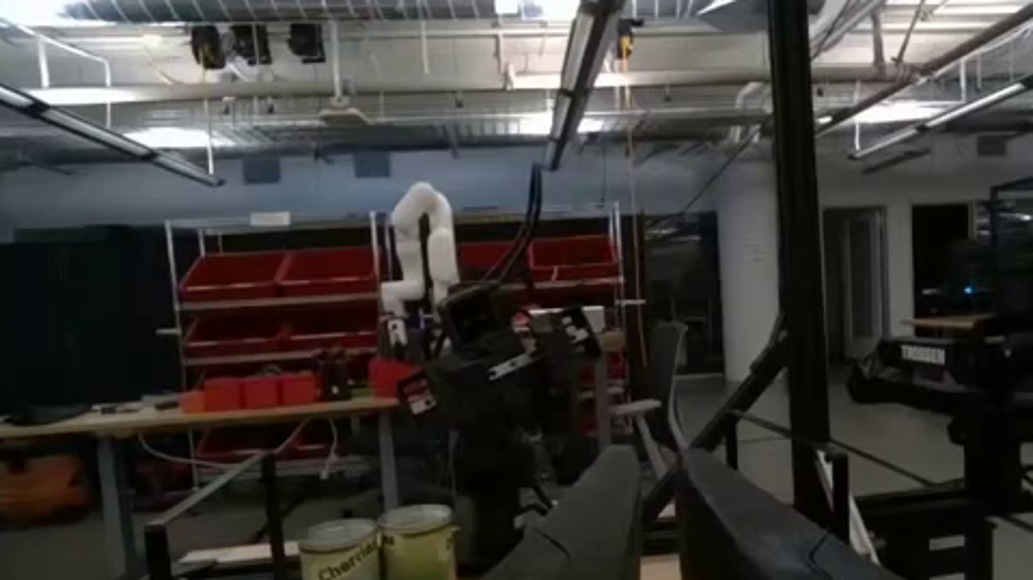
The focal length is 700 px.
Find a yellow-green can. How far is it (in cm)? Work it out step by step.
Position in the image: (417, 529)
Edge pixels: (382, 553), (453, 544)
Size in the image = √((453 − 382)² + (553 − 544)²) = 72 px
Physical size ≈ 6.2 cm
Distance = focal length × physical size ÷ size in the image = 700 × 6.2 ÷ 72 = 60.3 cm
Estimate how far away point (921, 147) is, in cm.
476.0
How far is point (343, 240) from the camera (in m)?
4.678
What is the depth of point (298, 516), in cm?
348.1
